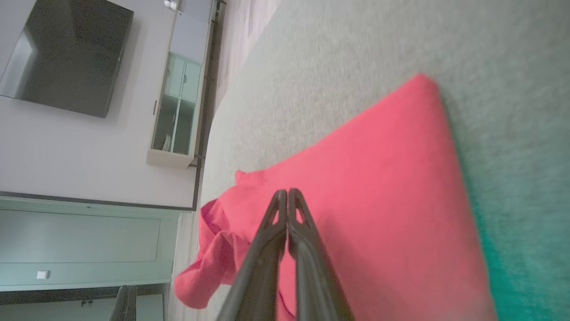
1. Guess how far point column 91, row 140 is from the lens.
Roughly 1.85 m from the viewpoint.
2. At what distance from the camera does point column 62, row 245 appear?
The depth is 2.01 m.
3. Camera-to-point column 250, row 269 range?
0.06 m from the camera.
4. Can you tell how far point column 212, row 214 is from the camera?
0.21 m from the camera.
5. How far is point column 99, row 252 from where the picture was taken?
Depth: 2.17 m.
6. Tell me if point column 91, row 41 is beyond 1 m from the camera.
yes
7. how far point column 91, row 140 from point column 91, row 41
Around 0.95 m, point to point.
